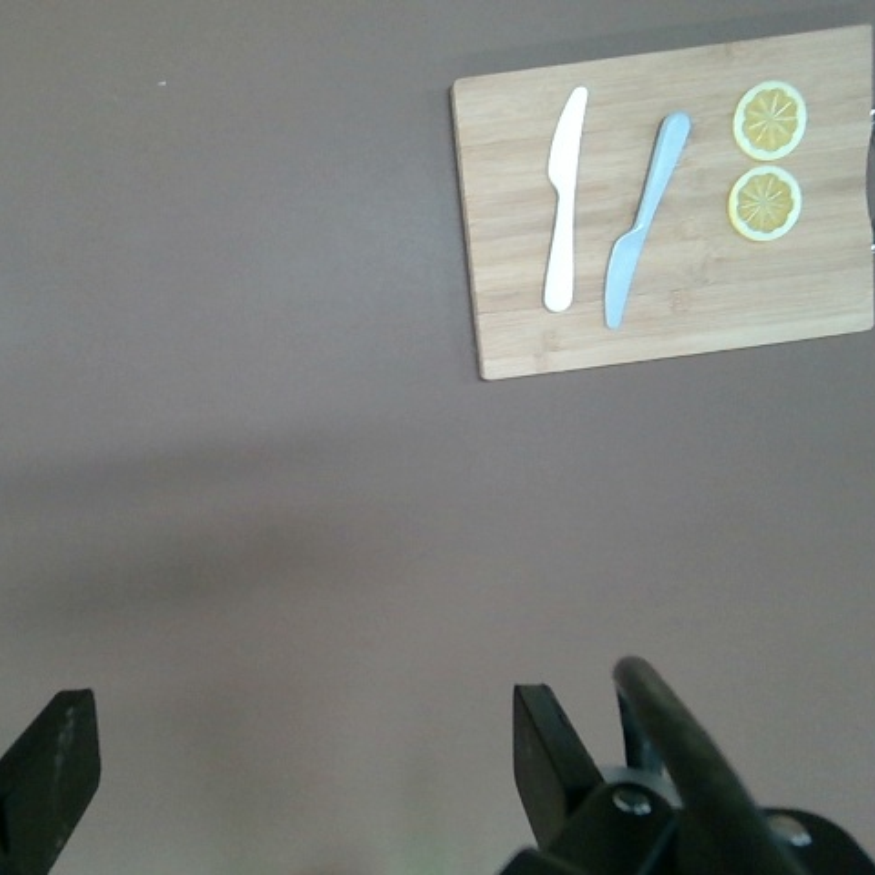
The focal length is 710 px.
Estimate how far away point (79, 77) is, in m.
0.556
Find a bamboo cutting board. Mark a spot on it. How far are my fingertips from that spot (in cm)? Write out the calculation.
Where the fingertips would meet: at (304, 697), depth ~ 16.4 cm
Bamboo cutting board: at (666, 203), depth ~ 56.3 cm
Ahead = object depth - fingertip depth = 56.3 - 16.4 = 39.9 cm
Right of the fingertips ~ 26.4 cm
Down from the fingertips ~ -25.1 cm
Straight-line distance = sqrt(ahead**2 + right**2 + down**2) = sqrt(39.9**2 + 26.4**2 + (-25.1)**2) = 54.0 cm
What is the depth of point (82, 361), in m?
0.590
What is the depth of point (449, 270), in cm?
58.0
